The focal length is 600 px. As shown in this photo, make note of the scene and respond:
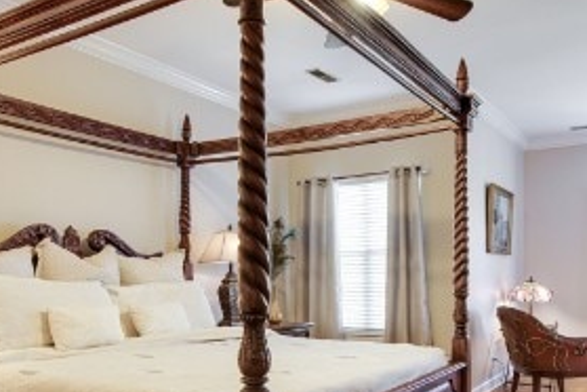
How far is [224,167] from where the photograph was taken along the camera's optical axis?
516 cm

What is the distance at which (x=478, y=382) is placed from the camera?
5.32 metres

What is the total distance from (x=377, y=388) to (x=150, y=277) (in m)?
1.97

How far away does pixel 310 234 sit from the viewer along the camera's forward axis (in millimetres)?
5792

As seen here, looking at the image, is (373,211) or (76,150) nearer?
(76,150)

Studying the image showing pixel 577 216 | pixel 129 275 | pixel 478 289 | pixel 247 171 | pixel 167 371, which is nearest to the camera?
pixel 247 171

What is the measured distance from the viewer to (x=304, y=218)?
19.3 ft

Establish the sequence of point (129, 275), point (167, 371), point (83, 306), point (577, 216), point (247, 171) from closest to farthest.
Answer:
point (247, 171) < point (167, 371) < point (83, 306) < point (129, 275) < point (577, 216)

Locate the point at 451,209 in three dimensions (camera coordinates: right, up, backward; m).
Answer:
(1.36, -0.13, -5.17)

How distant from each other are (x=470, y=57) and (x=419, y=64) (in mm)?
1694

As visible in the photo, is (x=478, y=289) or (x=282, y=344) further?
(x=478, y=289)

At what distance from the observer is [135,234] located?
14.1 feet

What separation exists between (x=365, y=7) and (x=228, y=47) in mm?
2026

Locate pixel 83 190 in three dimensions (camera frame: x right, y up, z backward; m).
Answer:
(-1.37, 0.02, -4.01)

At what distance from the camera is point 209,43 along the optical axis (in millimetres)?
4191

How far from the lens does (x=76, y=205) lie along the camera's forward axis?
155 inches

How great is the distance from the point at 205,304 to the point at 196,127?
64.1 inches

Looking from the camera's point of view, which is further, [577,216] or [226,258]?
[577,216]

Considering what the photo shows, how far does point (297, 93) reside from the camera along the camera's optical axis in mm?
5315

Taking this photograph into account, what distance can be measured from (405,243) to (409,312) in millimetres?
616

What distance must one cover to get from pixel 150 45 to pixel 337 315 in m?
2.86

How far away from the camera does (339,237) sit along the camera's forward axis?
5.77m

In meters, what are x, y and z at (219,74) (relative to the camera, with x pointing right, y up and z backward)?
(-0.56, 0.90, -4.80)
